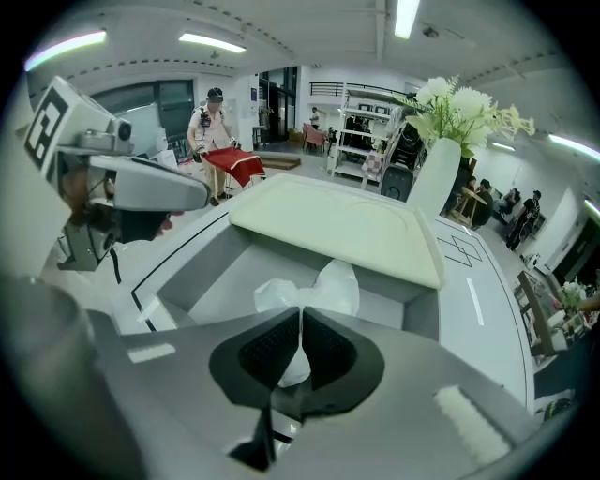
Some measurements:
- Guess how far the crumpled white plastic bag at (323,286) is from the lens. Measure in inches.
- About 4.8 in
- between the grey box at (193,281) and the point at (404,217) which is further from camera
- The point at (404,217)
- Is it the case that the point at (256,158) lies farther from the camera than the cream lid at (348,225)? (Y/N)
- Y
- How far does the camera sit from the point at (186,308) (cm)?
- About 12.1 cm
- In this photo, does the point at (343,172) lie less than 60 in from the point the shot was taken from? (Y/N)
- N
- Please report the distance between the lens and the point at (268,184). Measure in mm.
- About 417 mm
